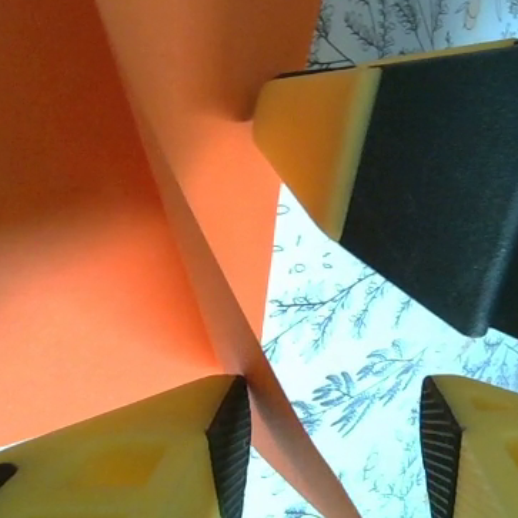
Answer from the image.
You're looking through the wrist camera. How would you move to aim straight at the paper @ (34, 139)?
(A) 2.2 inches left, then 1.4 inches up
(B) 2.2 inches left, then 1.4 inches down
(C) 2.2 inches right, then 1.4 inches down
(D) 2.2 inches right, then 1.4 inches up
A
Forward gap along the gripper's pointing direction between gripper tips and the paper @ (34, 139)?
(A) 2.0 inches
(B) 1.1 inches
B
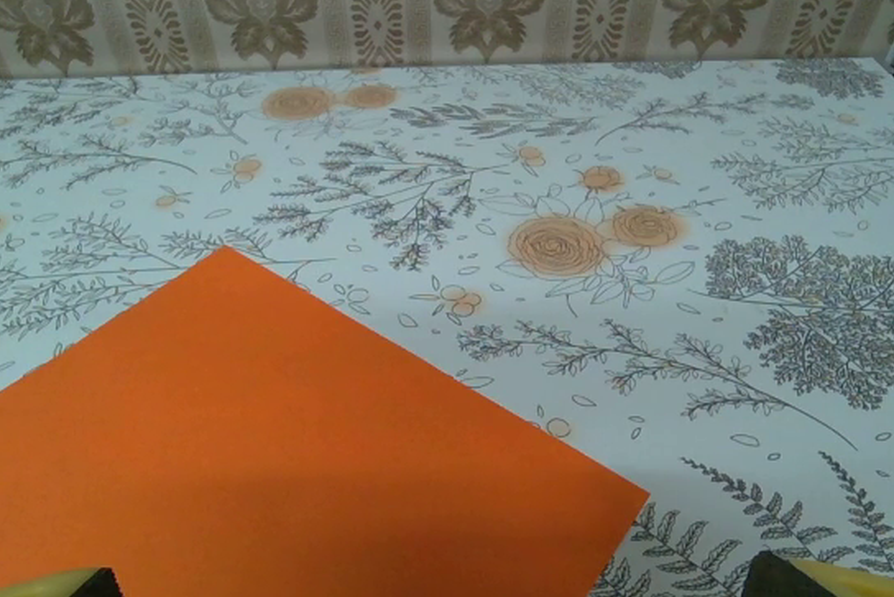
Forward gap along the gripper's pointing direction between gripper tips and the sheet @ (263, 499)?
(A) 3.4 inches
(B) 7.5 inches
(C) 5.1 inches
A
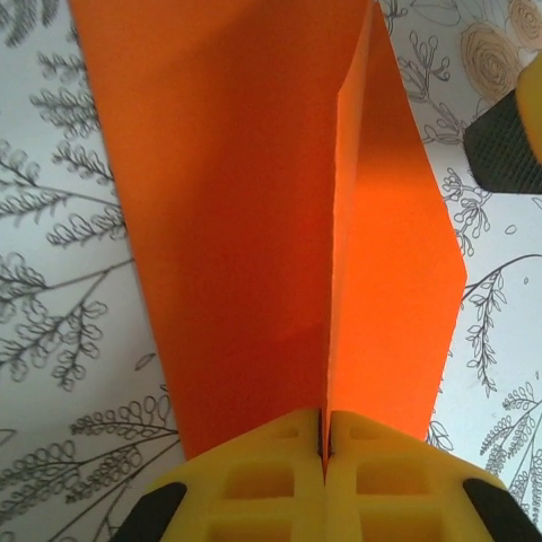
Forward gap along the gripper's pointing direction between gripper tips and the paper @ (245, 226)?
(A) 2.5 inches
(B) 1.4 inches
B
